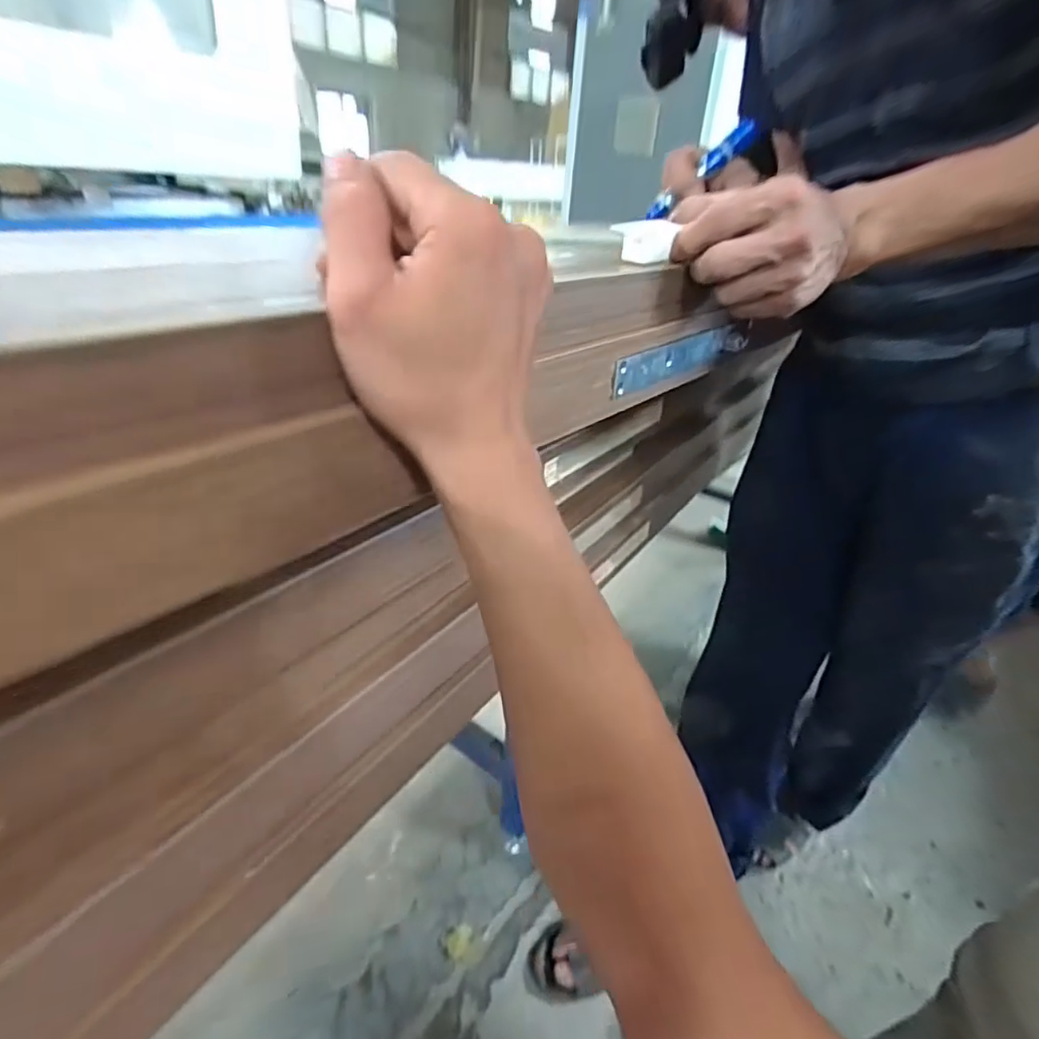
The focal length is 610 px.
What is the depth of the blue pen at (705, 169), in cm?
53.6
